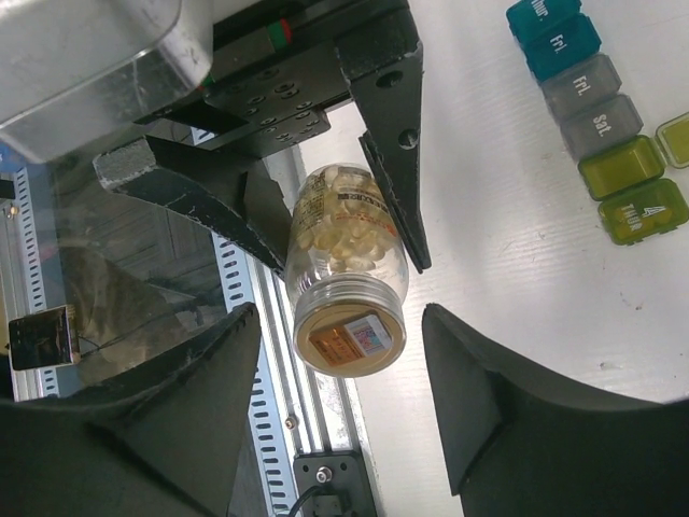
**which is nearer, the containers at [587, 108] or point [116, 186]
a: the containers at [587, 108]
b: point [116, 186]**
b

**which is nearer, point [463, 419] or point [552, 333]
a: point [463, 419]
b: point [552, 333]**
a

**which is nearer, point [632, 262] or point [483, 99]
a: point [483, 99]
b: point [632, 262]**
b

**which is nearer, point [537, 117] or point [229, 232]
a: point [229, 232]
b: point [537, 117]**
a

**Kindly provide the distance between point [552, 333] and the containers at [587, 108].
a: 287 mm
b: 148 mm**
b

